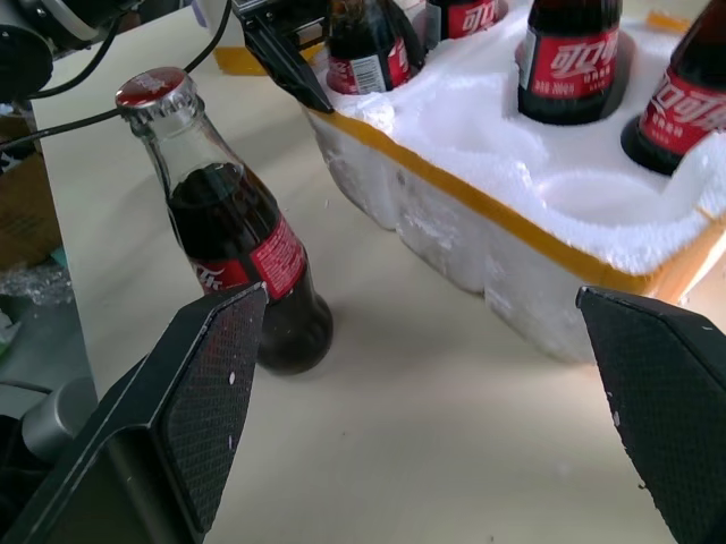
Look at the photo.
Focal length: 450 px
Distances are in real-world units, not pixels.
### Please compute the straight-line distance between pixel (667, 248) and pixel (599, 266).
1.0 inches

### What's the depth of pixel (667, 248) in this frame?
6.3 inches

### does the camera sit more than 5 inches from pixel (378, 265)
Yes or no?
yes

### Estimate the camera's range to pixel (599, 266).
6.4 inches

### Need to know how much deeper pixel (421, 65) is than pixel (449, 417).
2.1 inches

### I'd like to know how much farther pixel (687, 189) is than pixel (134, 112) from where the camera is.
0.9 inches

